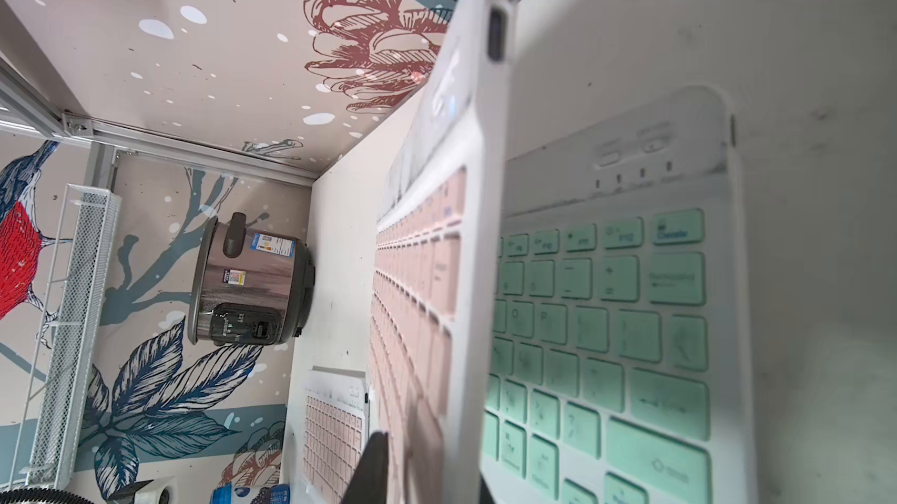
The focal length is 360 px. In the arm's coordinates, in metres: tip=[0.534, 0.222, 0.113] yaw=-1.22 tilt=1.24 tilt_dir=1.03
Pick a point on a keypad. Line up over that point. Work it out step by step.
Keypad: at (601, 359)
Where the gripper would land: (587, 437)
Error right in the picture ≈ 0.011 m
Error up in the picture ≈ 0.025 m
Picture right, in the arm's axes = (cos(yaw), sin(yaw)) = (cos(-1.22), sin(-1.22)) = (0.344, -0.939)
Picture up, in the arm's axes = (-sin(yaw), cos(yaw)) = (0.939, 0.344)
Move = error right × picture right + error up × picture up = 0.011 × (0.344, -0.939) + 0.025 × (0.939, 0.344) = (0.027, -0.002) m
Goal = tip + move = (0.534, 0.222) + (0.027, -0.002) = (0.561, 0.220) m
Length of the move = √(0.027² + (-0.002)²) = 0.027 m
Lined up before moving (within 0.02 m)? 0.027 ≥ 0.02, so no
